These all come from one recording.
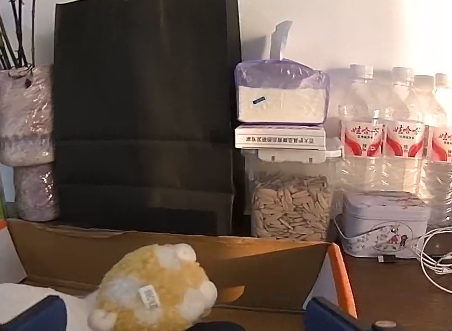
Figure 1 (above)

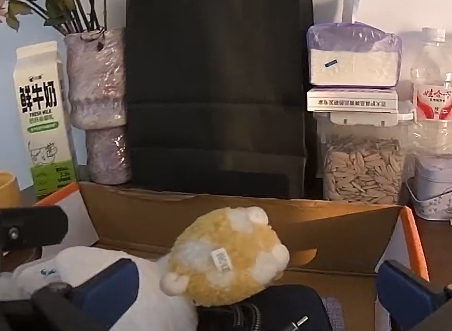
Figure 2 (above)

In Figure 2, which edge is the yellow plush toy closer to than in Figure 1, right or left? right
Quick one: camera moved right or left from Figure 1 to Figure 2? left
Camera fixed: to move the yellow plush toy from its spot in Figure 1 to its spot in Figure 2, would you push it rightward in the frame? yes
